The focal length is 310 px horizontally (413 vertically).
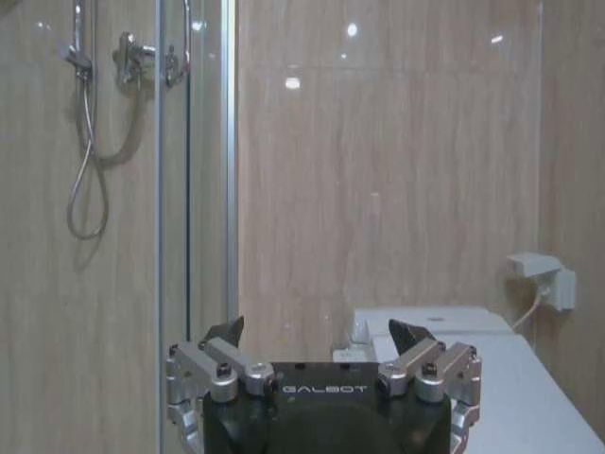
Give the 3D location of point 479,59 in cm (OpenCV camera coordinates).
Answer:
(63.3, -46.7, 108.1)

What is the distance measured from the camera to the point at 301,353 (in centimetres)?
99.2

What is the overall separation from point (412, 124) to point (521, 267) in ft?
1.62

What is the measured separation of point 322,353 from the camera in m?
1.00

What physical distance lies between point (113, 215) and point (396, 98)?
1.00 m

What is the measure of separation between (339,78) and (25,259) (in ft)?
3.71

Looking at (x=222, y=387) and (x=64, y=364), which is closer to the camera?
(x=222, y=387)

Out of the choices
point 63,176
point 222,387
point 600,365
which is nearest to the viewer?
point 222,387

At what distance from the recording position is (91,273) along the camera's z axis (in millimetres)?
1004

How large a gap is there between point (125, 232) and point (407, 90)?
102.6cm

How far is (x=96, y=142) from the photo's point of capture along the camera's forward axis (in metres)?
1.00

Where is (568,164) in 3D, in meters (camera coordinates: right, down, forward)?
(0.871, -0.170, 0.986)

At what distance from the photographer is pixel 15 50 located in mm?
1022

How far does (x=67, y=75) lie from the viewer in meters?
1.02

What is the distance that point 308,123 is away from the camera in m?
1.04

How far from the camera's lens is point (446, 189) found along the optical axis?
1062mm

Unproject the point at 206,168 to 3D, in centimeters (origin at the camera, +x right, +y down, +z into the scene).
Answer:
(-25.9, -12.9, 82.3)

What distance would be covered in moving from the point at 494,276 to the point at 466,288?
0.344 ft

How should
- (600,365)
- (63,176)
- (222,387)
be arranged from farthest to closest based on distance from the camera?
(63,176) → (600,365) → (222,387)

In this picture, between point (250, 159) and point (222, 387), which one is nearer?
point (222, 387)

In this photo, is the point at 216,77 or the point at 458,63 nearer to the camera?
the point at 216,77

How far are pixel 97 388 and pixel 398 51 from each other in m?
1.32

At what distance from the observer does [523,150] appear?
1075 millimetres
